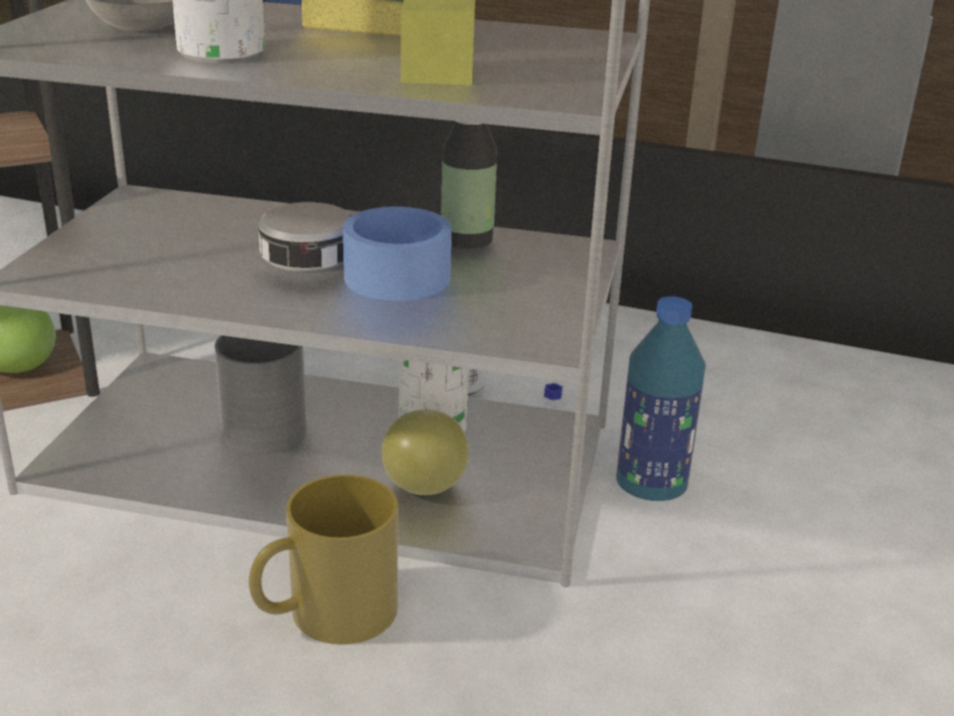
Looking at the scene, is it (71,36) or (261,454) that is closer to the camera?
(71,36)

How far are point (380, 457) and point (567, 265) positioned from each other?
26.0 cm

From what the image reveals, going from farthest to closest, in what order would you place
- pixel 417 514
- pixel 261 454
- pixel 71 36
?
pixel 261 454
pixel 417 514
pixel 71 36

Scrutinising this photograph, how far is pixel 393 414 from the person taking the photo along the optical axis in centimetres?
117.0

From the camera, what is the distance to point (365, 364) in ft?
4.219

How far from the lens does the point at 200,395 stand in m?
1.190

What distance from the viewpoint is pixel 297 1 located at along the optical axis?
408.9 cm

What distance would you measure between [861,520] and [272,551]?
21.58 inches

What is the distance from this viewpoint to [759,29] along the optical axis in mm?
3633

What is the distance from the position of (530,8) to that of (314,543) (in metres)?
3.282

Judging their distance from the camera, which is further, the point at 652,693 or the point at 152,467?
the point at 152,467

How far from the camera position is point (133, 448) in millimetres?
1098

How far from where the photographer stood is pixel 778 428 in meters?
1.197

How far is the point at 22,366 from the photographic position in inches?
47.50

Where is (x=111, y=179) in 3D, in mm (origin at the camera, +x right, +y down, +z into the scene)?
(-542, -265, 1695)

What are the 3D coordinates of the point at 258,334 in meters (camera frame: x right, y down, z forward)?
(-0.174, -0.019, 0.913)

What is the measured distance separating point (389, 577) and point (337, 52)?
16.28 inches

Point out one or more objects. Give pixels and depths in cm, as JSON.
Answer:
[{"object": "mug", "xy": [337, 570], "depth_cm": 85.6}]
